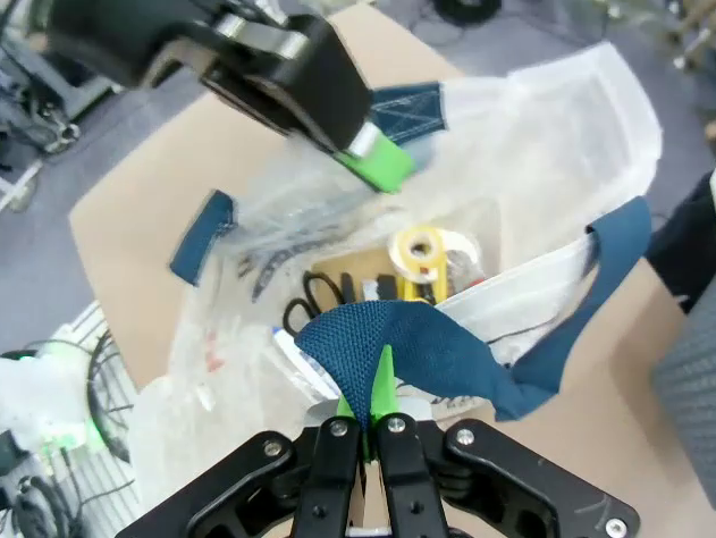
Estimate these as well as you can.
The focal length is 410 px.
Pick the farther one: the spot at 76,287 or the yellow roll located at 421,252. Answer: spot at 76,287
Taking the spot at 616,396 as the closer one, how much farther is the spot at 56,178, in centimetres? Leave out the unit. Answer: 149
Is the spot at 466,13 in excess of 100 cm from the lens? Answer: yes
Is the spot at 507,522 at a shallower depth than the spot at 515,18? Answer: yes
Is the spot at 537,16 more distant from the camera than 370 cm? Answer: no
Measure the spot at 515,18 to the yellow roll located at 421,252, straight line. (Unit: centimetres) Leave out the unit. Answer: 192
